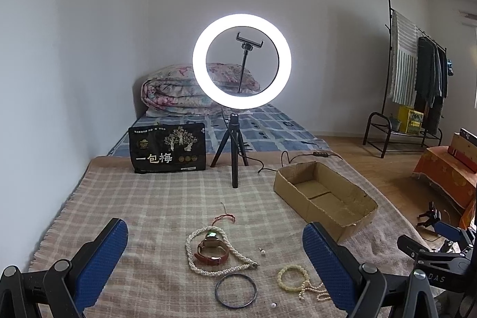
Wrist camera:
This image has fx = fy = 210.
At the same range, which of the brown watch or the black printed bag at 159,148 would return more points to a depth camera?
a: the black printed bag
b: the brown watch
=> a
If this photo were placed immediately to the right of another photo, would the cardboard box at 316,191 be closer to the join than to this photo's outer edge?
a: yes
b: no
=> b
